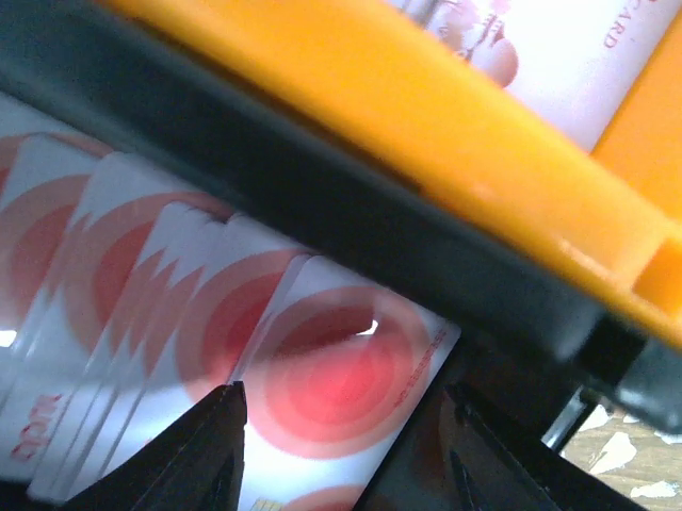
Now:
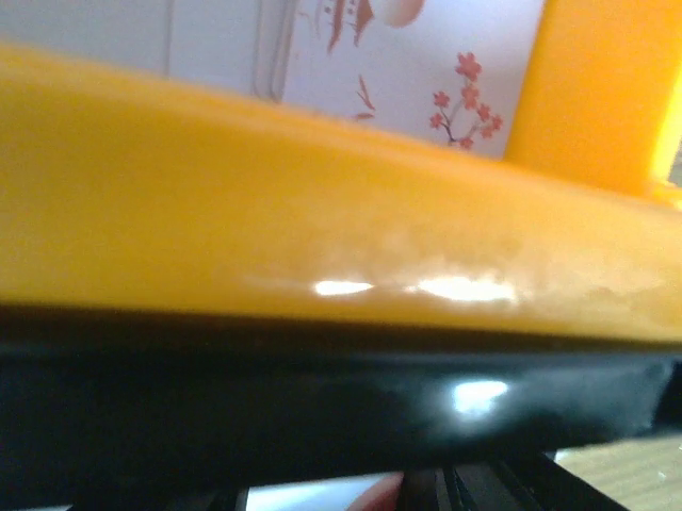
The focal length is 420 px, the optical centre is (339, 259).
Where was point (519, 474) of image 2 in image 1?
on the gripper
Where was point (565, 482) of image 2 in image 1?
on the gripper
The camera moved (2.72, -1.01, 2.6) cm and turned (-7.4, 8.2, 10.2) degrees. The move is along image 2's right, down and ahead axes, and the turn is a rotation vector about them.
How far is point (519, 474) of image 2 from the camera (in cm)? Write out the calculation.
Same point in image 1: it moves with the camera, so can't triangulate
Depth ≈ 5.7 cm
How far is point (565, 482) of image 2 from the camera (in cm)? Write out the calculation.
Same point in image 1: it moves with the camera, so can't triangulate
Depth ≈ 5.4 cm
